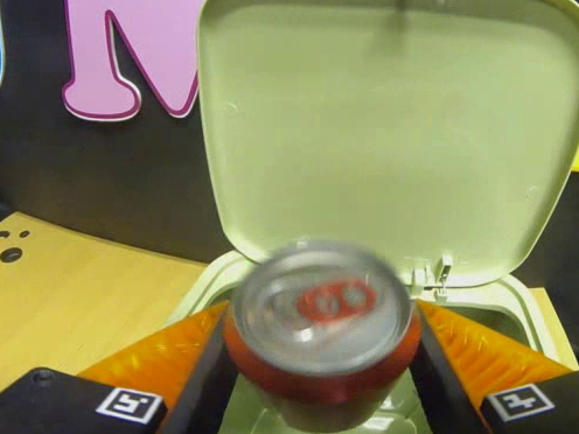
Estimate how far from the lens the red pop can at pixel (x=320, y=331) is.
roughly 0.088 m
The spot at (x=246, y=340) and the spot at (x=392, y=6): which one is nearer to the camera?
the spot at (x=246, y=340)
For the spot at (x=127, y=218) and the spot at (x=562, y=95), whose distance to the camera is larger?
the spot at (x=127, y=218)
